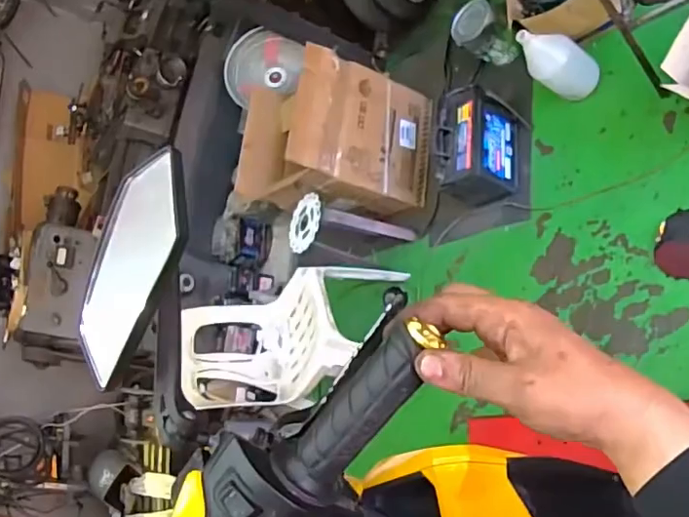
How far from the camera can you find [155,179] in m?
0.346

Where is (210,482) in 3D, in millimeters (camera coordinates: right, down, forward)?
(-91, 135, 354)

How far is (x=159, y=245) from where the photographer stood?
1.103 feet

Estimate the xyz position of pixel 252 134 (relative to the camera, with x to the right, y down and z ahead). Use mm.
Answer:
(-345, -440, 2124)

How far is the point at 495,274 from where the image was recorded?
5.641 ft

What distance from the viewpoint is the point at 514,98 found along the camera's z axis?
1836 millimetres

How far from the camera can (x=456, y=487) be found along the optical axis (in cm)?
55.4

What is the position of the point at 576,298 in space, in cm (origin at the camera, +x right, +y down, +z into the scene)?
(59.8, 10.3, 146.9)

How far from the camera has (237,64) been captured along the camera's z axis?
254.0 cm

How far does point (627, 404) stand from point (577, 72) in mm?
1435

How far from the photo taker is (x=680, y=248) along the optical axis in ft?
4.060

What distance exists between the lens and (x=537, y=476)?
634mm

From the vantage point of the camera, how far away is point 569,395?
0.949 ft
